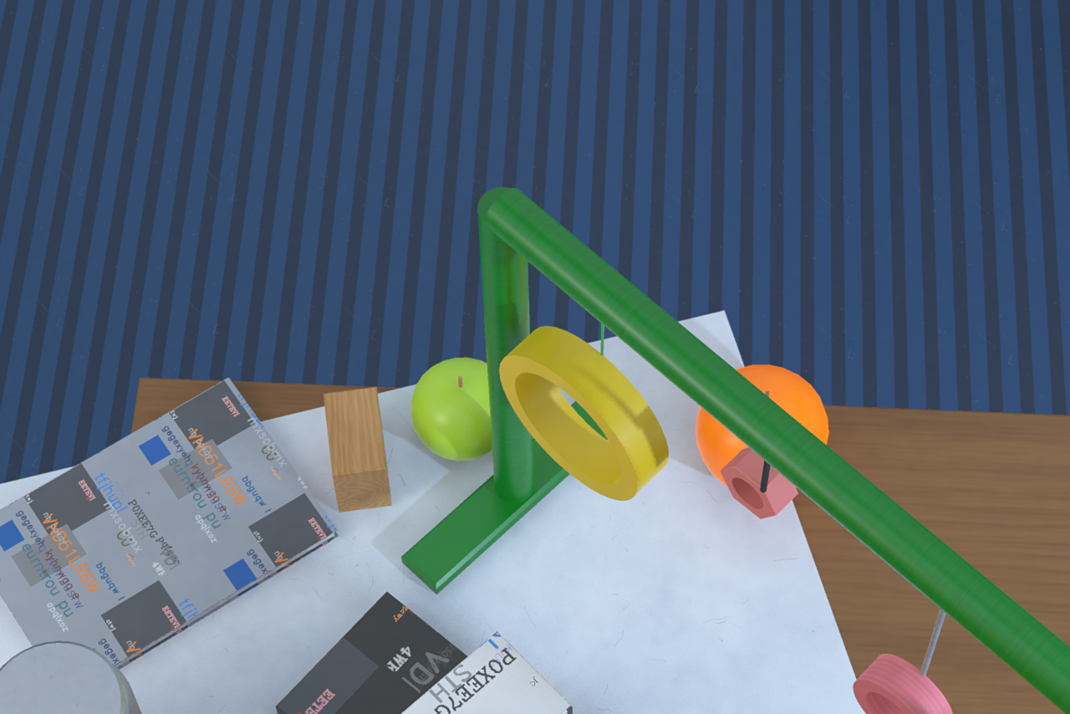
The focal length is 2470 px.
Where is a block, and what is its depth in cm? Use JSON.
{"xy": [357, 449], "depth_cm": 145.9}
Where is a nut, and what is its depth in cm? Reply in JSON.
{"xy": [749, 485], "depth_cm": 124.0}
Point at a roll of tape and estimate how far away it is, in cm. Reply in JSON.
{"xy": [598, 399], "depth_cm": 124.3}
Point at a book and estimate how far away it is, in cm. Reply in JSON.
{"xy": [157, 530], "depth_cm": 148.1}
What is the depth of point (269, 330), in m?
2.453
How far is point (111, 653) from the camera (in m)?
1.442
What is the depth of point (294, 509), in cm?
148.6
